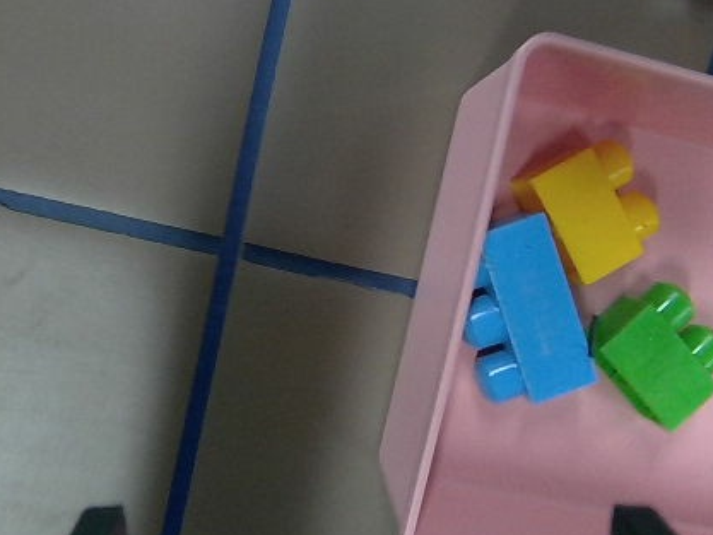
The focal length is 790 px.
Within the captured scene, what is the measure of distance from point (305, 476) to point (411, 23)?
0.26 m

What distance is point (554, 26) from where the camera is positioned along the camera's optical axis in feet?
1.45

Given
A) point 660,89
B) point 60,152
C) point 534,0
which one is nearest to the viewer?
point 660,89

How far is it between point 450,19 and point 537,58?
0.288 feet

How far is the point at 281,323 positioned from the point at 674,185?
0.778 ft

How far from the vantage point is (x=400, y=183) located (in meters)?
0.44

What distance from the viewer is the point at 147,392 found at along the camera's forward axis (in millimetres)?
426

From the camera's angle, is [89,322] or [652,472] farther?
[652,472]

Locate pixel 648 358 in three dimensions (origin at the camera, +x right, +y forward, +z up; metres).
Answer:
(0.155, 0.432, -0.048)

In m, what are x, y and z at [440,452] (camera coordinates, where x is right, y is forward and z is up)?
(0.047, 0.456, -0.104)

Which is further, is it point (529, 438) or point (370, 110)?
point (529, 438)

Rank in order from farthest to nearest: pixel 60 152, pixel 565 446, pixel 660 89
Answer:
pixel 565 446 > pixel 60 152 > pixel 660 89

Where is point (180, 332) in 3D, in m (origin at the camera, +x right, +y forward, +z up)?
(-0.095, 0.426, -0.035)

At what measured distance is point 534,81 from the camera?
39.8cm

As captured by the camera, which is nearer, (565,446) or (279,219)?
(279,219)

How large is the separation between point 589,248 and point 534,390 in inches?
3.14

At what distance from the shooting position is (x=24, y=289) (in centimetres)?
40.9

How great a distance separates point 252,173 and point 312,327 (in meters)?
0.09

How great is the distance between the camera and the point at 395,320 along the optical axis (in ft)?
1.46

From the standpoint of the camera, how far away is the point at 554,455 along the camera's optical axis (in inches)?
18.45

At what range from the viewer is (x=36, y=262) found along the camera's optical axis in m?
0.41

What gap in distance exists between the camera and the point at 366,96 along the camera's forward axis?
1.406 feet

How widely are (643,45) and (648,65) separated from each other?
0.396ft
